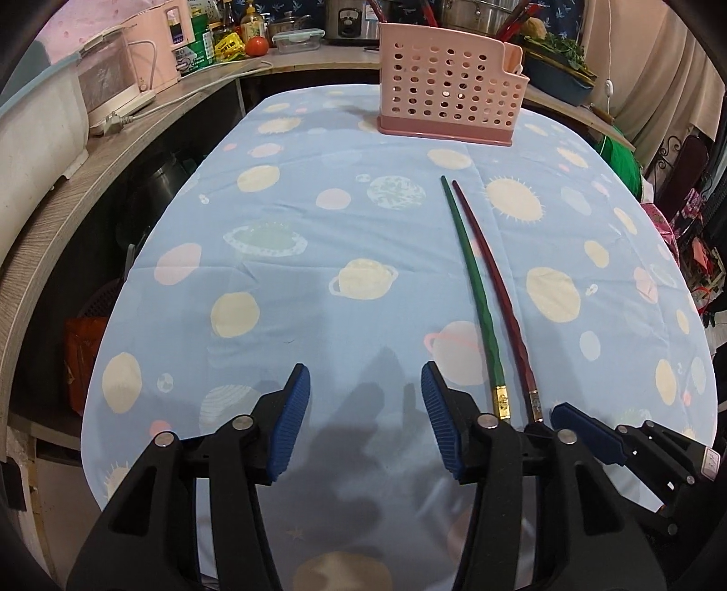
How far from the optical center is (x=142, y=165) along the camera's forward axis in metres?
0.363

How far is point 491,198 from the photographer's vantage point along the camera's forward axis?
236 mm

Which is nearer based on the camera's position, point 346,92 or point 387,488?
point 387,488

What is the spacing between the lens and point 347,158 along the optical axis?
10.58 inches

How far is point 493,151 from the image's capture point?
11.38 inches

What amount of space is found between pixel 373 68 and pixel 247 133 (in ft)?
1.138

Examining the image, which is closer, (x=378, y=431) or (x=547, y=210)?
(x=378, y=431)

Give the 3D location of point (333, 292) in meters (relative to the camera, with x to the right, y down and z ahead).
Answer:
(-0.020, -0.002, 0.180)

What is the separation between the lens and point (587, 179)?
0.280 meters

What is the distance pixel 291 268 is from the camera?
7.49 inches

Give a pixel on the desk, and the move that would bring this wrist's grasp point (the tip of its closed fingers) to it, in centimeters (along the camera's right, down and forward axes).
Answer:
[282,291], offset (-5.4, -3.7, 4.9)

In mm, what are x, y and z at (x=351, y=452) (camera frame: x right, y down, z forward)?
(-7, 81, 129)

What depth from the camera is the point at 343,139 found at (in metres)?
0.294

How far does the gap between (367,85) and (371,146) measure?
0.941 feet

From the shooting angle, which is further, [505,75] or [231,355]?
[505,75]

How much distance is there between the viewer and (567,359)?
0.498 ft

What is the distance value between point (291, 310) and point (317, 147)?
0.208 m

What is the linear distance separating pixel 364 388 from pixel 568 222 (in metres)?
0.255
